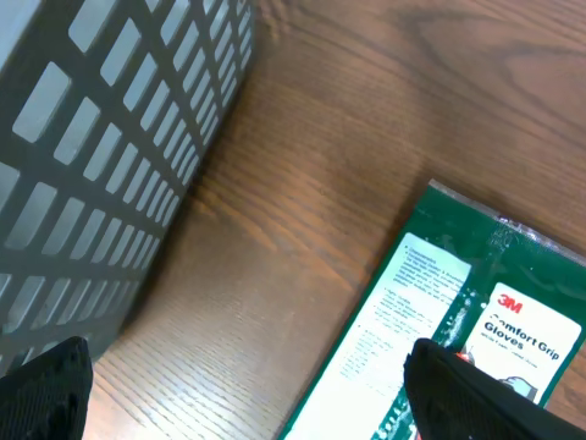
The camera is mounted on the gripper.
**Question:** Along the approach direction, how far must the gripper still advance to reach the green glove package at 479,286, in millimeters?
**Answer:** Around 161 millimeters.

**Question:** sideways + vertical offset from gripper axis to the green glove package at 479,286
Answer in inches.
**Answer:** Right by 6.6 inches / down by 3.7 inches.

